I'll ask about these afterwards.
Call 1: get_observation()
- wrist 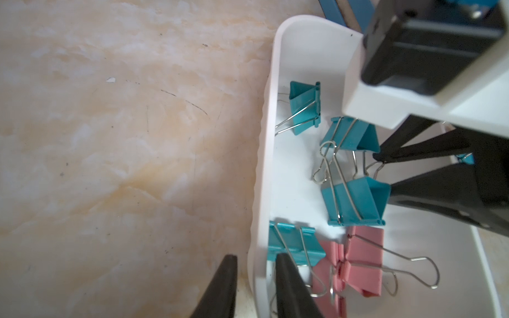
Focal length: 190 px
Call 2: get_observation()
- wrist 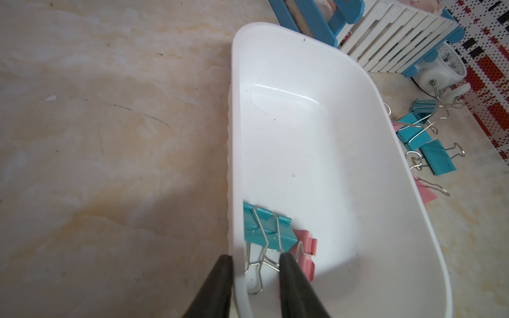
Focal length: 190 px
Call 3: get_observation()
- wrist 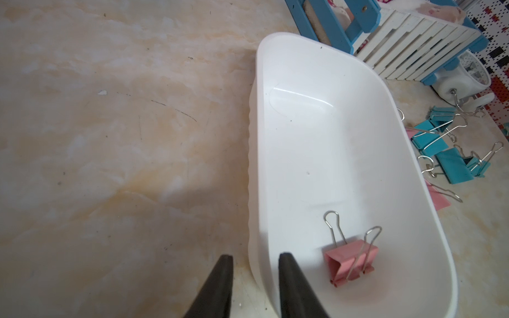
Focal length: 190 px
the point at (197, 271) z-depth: 14 cm
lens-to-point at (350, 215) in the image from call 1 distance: 15 cm
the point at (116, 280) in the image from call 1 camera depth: 12 cm
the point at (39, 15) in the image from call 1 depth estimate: 17 cm
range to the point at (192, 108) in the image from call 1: 18 cm
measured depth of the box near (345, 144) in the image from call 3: 24 cm
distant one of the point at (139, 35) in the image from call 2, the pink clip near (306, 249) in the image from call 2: the point at (139, 35) in the image from call 2
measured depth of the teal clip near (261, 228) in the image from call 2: 15 cm
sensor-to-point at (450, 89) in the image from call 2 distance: 41 cm
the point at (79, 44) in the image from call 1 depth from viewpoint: 17 cm
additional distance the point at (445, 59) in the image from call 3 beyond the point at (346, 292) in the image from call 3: 19 cm
